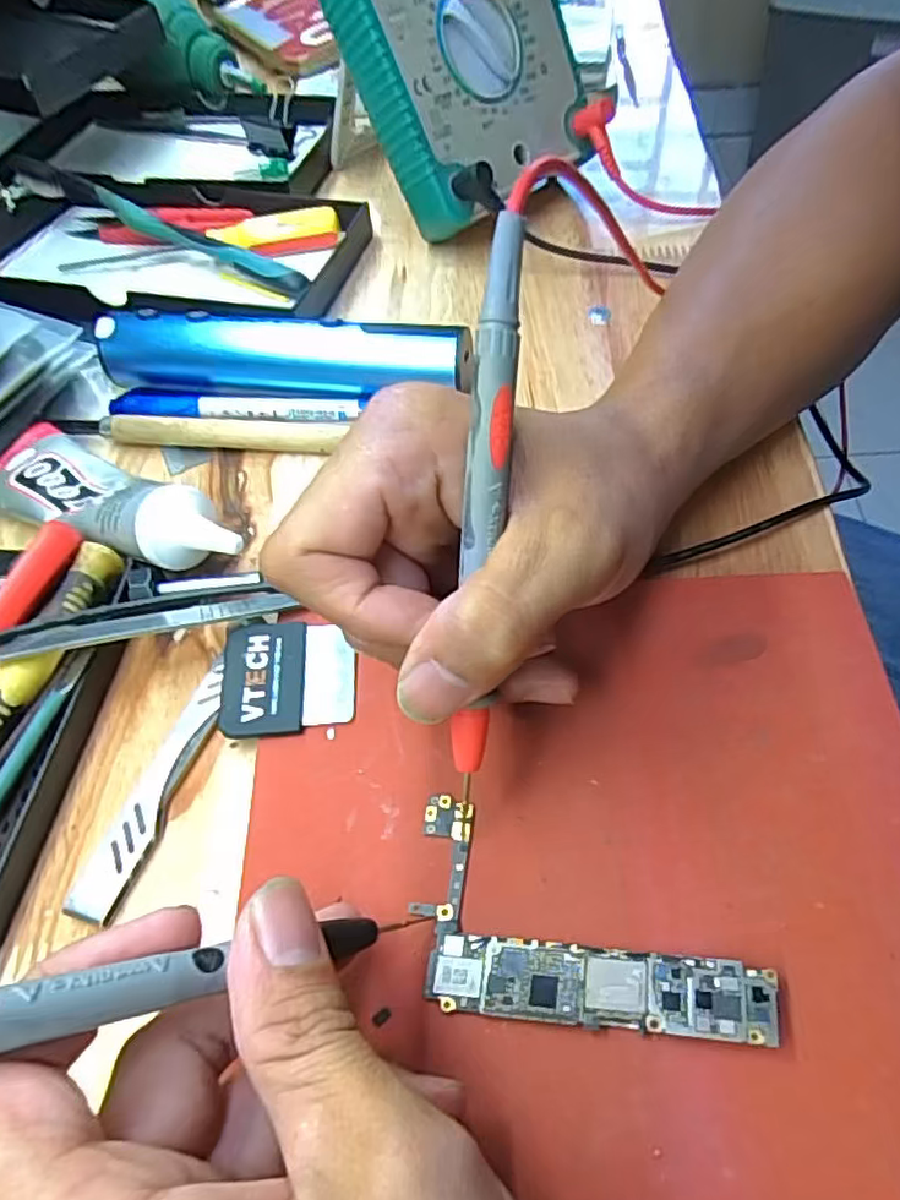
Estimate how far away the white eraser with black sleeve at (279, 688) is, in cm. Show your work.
Edges: (221, 681), (356, 681)
Actual size ≈ 4.3 cm
Size in pixels = 356 − 221 = 135 px
Focal length ≈ 720 px
Distance from the camera = focal length × actual size ÷ size in pixels = 720 × 4.3 ÷ 135 = 22.9 cm
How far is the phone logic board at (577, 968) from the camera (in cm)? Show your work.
Edges: (431, 948), (781, 991)
Actual size ≈ 9.2 cm
Size in pixels = √((781 − 431)² + (991 − 948)²) = 353 px
Distance from the camera = focal length × actual size ÷ size in pixels = 720 × 9.2 ÷ 353 = 18.8 cm
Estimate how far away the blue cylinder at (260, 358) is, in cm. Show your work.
Edges: (97, 348), (469, 367)
Actual size ≈ 15.4 cm
Size in pixels = √((469 − 97)² + (367 − 348)²) = 372 px
Distance from the camera = focal length × actual size ÷ size in pixels = 720 × 15.4 ÷ 372 = 29.8 cm
